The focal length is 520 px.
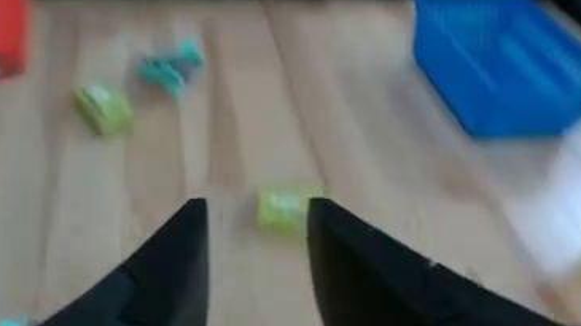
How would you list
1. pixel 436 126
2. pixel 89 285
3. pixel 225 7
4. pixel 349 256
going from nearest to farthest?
pixel 349 256
pixel 89 285
pixel 436 126
pixel 225 7

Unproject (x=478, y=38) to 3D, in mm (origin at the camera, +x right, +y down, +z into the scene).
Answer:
(181, -122, 528)

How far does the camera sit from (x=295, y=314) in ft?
0.976

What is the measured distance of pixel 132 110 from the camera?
399 mm

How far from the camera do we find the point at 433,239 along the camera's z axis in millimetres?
355

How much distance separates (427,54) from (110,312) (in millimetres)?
465

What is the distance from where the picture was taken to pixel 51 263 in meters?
0.291

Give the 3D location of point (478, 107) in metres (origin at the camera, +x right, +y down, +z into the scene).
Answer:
(0.143, -0.044, 0.422)

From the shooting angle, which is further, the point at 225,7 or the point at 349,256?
the point at 225,7

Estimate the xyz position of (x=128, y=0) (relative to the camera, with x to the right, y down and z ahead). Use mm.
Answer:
(-172, -172, 522)

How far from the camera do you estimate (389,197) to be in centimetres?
37.5

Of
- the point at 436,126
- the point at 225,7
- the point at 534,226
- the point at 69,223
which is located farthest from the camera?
the point at 225,7

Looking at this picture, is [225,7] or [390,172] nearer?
[390,172]

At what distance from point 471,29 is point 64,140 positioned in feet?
1.282

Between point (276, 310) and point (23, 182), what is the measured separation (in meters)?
0.188

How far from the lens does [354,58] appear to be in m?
0.503

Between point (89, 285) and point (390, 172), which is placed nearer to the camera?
point (89, 285)

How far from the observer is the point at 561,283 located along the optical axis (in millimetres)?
346

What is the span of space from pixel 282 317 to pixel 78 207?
0.481ft

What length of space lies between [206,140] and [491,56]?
0.309 m

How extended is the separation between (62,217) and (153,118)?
0.113m

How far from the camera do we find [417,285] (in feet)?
0.243

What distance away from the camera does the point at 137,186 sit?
0.344 meters
